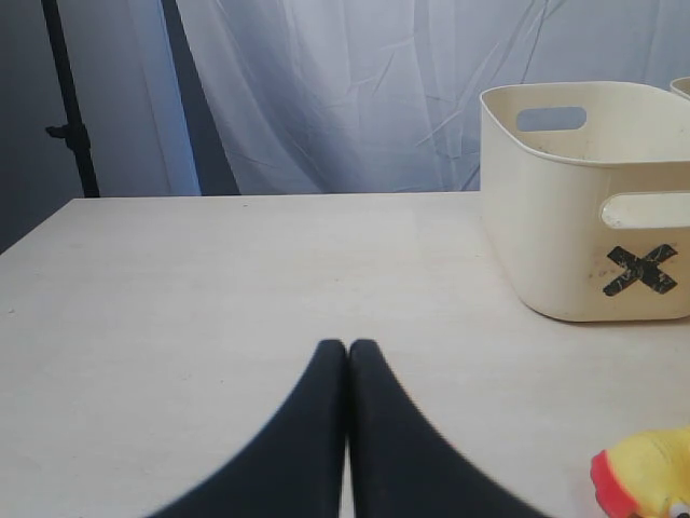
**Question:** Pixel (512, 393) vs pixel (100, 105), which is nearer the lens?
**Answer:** pixel (512, 393)

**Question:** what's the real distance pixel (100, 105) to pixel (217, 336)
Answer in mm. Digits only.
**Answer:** 743

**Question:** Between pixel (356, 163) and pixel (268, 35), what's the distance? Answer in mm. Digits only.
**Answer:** 237

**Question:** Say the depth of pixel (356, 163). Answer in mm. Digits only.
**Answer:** 873

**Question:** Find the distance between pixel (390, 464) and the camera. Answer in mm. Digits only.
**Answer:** 70

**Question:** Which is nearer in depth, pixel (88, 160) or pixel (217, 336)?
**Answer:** pixel (217, 336)

